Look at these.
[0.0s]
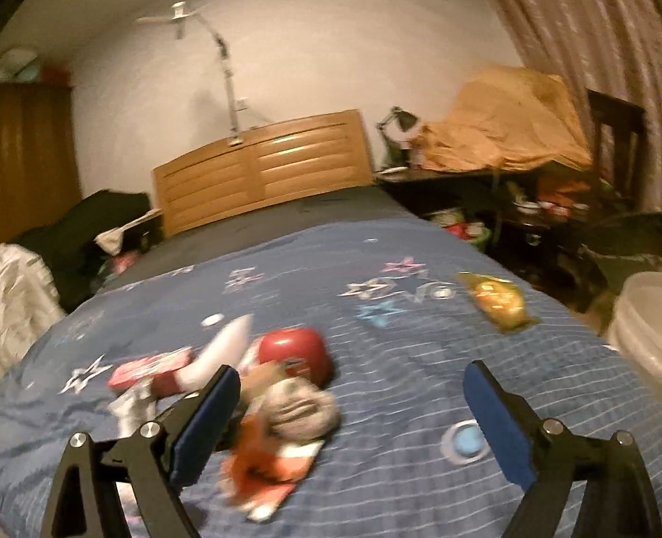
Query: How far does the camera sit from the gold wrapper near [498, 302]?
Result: approx. 29.5 centimeters
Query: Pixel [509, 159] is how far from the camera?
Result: approx. 115.8 centimeters
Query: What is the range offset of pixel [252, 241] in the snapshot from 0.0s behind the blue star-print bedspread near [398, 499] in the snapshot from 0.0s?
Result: approx. 96.5 centimeters
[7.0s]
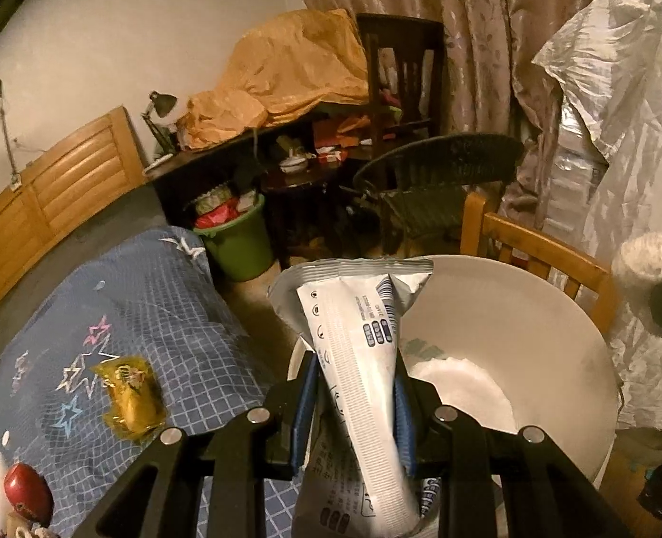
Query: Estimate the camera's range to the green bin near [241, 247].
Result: approx. 120.7 centimeters
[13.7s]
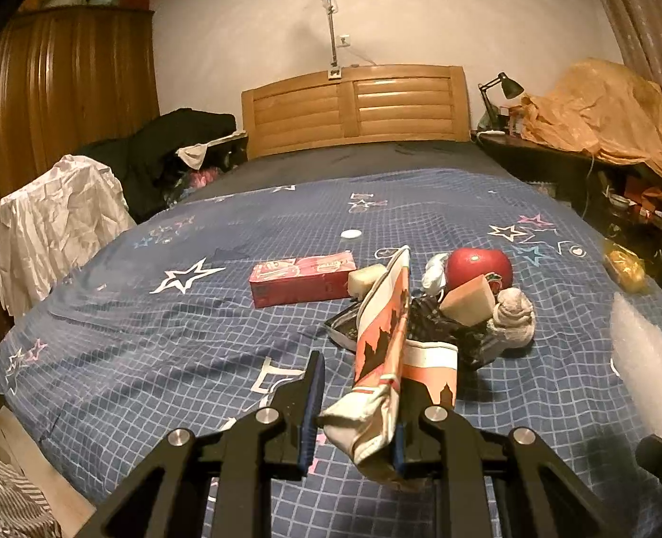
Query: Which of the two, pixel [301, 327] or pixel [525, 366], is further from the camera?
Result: pixel [301, 327]
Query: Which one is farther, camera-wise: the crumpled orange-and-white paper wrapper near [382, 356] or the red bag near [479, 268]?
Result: the red bag
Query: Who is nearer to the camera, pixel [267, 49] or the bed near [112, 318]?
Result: the bed near [112, 318]
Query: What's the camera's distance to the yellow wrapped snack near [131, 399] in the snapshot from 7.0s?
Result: approx. 19.5 centimeters
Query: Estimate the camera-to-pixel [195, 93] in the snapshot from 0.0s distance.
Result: approx. 164.5 centimeters
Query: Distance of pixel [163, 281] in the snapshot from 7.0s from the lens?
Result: approx. 43.3 centimeters
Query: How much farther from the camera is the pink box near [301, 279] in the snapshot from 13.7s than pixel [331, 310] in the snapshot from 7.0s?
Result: 23.0 centimeters
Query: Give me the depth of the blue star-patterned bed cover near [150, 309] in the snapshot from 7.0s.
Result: approx. 36.4 centimeters
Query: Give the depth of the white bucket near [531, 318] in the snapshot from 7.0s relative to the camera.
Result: approx. 23.0 centimeters
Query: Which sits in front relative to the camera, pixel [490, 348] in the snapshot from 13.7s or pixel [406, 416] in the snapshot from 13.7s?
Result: pixel [406, 416] in the snapshot from 13.7s
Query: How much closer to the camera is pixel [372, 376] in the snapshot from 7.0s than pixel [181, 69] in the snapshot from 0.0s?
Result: 146.3 centimeters
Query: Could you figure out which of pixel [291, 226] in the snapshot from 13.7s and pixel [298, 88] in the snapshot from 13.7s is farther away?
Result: pixel [298, 88] in the snapshot from 13.7s
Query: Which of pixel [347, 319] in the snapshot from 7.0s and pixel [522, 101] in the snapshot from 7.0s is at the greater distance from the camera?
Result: pixel [522, 101] in the snapshot from 7.0s
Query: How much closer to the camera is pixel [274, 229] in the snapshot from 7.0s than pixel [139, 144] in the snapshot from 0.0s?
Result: 50.2 centimeters
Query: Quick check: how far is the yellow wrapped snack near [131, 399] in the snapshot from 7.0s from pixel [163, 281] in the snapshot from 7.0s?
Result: approx. 27.6 centimeters
